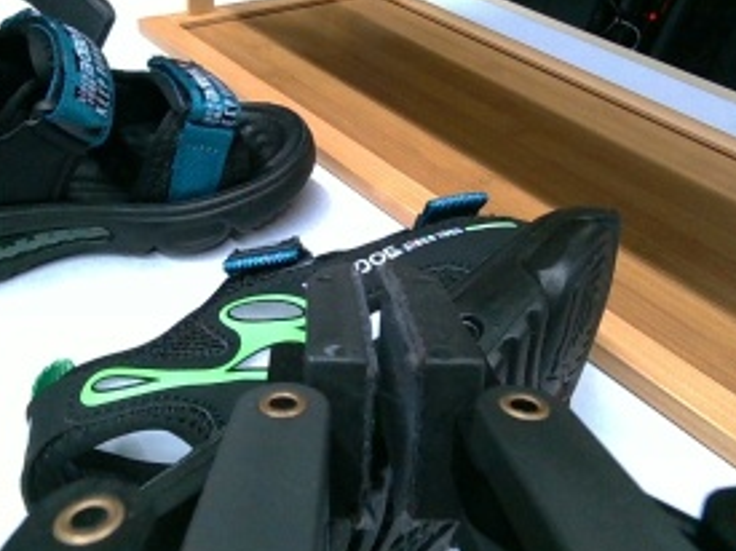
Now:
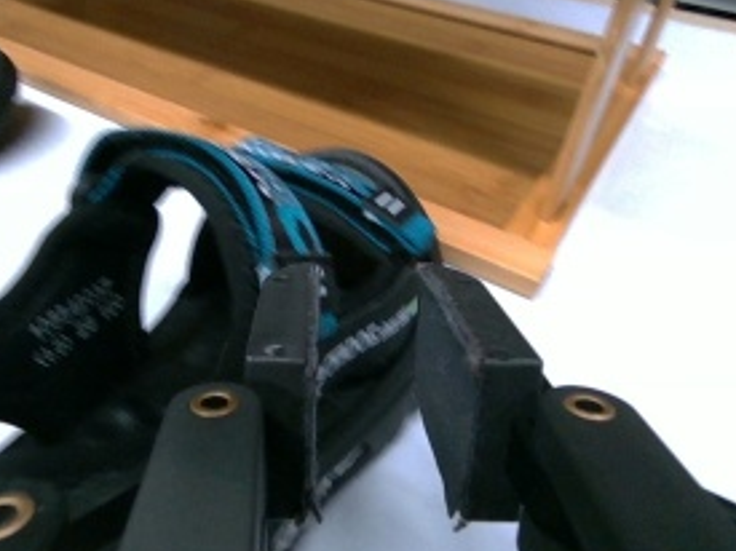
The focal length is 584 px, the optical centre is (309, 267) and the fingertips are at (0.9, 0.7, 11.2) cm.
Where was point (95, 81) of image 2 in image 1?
[372, 164]
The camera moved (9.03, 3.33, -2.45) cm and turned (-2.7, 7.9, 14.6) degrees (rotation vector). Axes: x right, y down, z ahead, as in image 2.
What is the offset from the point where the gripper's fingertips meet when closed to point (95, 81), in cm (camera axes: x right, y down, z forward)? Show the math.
Match in image 1: (372, 164)
Lens distortion: small
Corrected for the turn = (372, 164) rotated by (2.7, -7.9, -14.6) degrees = (261, 133)
Parallax in x = 261 - 95 = 166 px
Pixels from centre = 261 - 309 = -48 px
Depth = (focal length * move right - pixels from centre * move ahead) / parallax = (584 * 9.03 - (-48) * (-2.45)) / 166 = (5273.52 - 117.6) / 166 = 5155.92 / 166 = 31.1 cm
Right of the camera = (x - centre x) * depth / focal length = (95 - 309) * 31.1 / 584 = -11.4 cm
Down from the camera = (y - centre y) * depth / focal length = (81 - 267) * 31.1 / 584 = -9.9 cm
From the fingertips = (right, down, depth) - fingertips = (-11.4, -9.9, 31.1) - (0.9, 0.7, 11.2) = (-12.3, -10.6, 19.9) cm
Is that point where the fingertips would close? no
